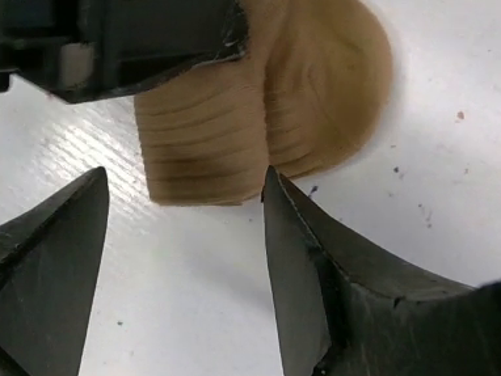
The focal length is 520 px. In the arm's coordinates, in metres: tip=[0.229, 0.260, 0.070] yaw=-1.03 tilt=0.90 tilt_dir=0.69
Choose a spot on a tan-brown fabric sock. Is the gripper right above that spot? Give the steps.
Tan-brown fabric sock: at (201, 122)
Going straight down, the gripper lands at: (207, 172)
Error right in the image ≈ -0.001 m
Error up in the image ≈ 0.018 m
Image right, in the arm's axes = (cos(yaw), sin(yaw)) = (cos(-1.03), sin(-1.03)) = (0.515, -0.857)
Image up, in the arm's axes = (-sin(yaw), cos(yaw)) = (0.857, 0.515)
Move = error right * image right + error up * image up = -0.001 * (0.515, -0.857) + 0.018 * (0.857, 0.515) = (0.015, 0.010) m
New position = tip + move = (0.229, 0.260) + (0.015, 0.010) = (0.244, 0.270) m
Length of the move = sqrt(0.015^2 + 0.010^2) = 0.018 m
Lined up (within 0.02 m)? 0.018 < 0.02, so yes
